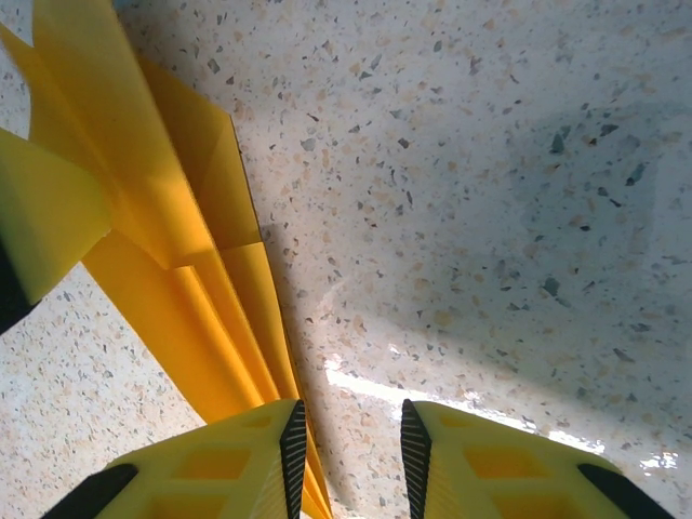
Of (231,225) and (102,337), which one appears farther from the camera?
(102,337)

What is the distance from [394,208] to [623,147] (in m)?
0.051

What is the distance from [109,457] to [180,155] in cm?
14.7

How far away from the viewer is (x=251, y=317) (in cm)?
13.2

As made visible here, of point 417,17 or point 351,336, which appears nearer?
point 417,17

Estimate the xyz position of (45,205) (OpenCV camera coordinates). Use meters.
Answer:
(-0.059, -0.011, 0.082)

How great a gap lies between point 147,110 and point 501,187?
10.2cm

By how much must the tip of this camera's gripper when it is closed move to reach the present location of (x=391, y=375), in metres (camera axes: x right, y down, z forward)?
(0.011, -0.003, 0.026)

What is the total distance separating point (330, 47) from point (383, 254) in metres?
0.056

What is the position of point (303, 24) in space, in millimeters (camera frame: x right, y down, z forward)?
(-12, -63, 111)

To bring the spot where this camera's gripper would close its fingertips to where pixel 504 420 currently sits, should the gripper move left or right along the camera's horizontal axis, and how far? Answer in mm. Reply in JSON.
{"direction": "right", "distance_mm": 39}

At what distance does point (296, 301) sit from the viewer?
0.129m

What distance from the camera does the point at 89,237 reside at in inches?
3.78

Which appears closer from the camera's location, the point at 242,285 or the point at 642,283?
the point at 642,283

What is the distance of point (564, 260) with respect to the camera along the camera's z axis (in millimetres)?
94

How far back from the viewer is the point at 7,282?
0.245 feet

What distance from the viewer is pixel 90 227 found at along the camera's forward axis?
0.320ft

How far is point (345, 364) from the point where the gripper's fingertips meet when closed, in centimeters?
3.3

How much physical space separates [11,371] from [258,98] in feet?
0.678

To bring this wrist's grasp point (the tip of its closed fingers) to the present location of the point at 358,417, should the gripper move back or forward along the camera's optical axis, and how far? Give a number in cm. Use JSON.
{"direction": "forward", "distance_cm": 3.4}

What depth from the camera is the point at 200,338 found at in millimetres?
141

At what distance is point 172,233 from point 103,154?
3.7cm

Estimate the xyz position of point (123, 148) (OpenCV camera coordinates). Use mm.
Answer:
(-71, -36, 133)

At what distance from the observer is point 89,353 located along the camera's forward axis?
184 mm

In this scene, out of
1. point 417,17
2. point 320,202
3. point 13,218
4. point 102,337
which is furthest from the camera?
point 102,337

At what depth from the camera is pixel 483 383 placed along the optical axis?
0.108 metres

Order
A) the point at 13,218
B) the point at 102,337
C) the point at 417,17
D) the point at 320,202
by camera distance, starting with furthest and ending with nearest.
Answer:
1. the point at 102,337
2. the point at 320,202
3. the point at 417,17
4. the point at 13,218
